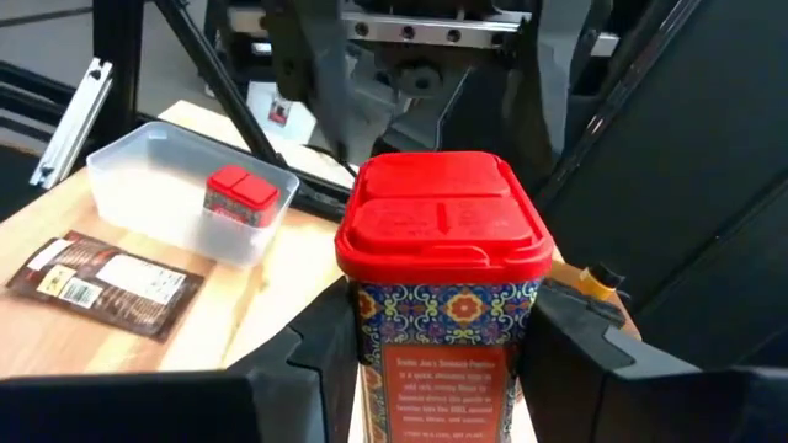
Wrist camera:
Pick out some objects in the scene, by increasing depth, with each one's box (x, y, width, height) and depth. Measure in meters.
small red-lidded tin: [336, 151, 217, 292]; 0.081 m
brown food package: [7, 231, 196, 110]; 0.339 m
small red-lidded tin: [203, 165, 76, 63]; 0.398 m
clear plastic container: [87, 122, 212, 145]; 0.471 m

